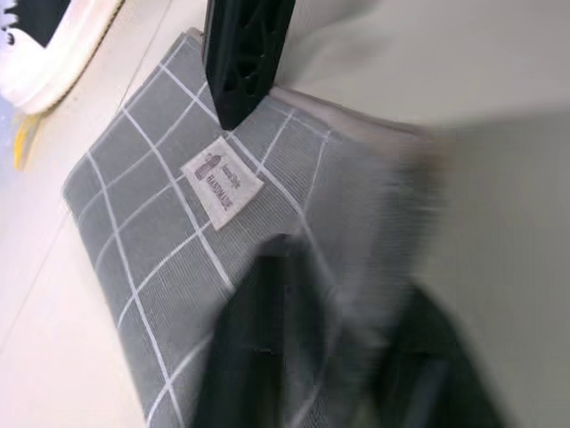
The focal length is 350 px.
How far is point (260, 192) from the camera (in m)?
0.12
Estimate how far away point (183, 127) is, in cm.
16.2
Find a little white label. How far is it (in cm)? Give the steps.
Position in the image: (224, 185)
Endpoints: (200, 198), (242, 162)
Size in pixels = √((242 − 200)² + (198 − 162)²) = 55 px
Real size ≈ 2.2 cm
Distance from the camera = focal length × real size / size in pixels = 350 × 2.2 / 55 = 14.0 cm
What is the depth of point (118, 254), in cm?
14.8
